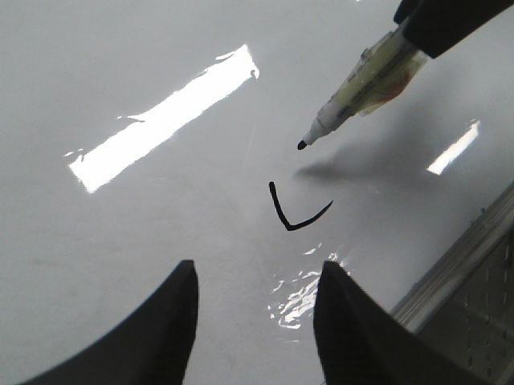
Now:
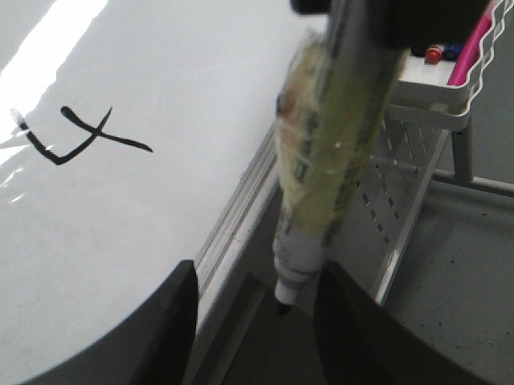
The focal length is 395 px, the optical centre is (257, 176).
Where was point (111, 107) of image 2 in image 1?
[332, 200]
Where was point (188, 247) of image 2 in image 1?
hidden
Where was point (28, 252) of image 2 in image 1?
[253, 286]
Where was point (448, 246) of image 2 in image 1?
out of view
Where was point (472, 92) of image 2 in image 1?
out of view
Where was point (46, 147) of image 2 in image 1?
[284, 216]
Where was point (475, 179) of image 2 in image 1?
out of view
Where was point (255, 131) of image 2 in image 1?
[433, 253]
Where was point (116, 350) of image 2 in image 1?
on the gripper
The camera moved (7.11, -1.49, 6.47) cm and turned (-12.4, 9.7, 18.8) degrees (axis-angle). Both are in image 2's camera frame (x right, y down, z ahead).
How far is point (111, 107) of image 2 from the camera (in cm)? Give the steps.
Match in image 1: (332, 200)
Lens distortion: small
Without the rotation = (332, 200) rotated by (12.4, -9.7, -18.8) degrees = (256, 101)
Shift in x = 256 − 111 = 145 px
Pixels from centre = 256 − 257 = -1 px
Depth = (focal length × move right − pixels from centre × move ahead) / shift = (395 × 7.11 − (-1) × 6.47) / 145 = (2808.45 − (-6.47)) / 145 = 2814.92 / 145 = 19.4 cm
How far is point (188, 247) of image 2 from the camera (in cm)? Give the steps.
Match in image 1: hidden, so can't triangulate
Estimated depth ≈ 19.3 cm
